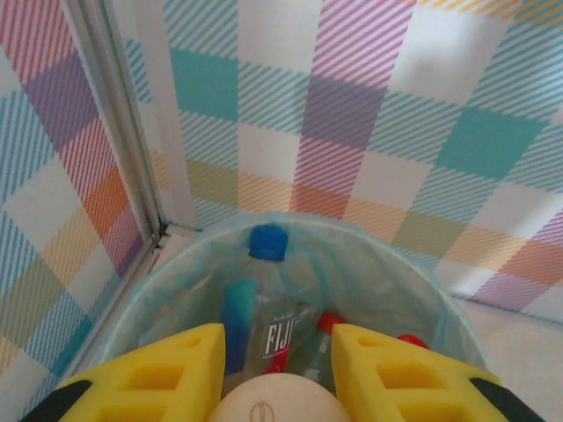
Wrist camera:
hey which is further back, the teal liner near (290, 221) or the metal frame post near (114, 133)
metal frame post

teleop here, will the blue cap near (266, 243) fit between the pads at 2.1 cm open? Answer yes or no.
No.

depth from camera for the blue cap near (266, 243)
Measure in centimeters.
28

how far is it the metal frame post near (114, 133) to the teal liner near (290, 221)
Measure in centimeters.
34

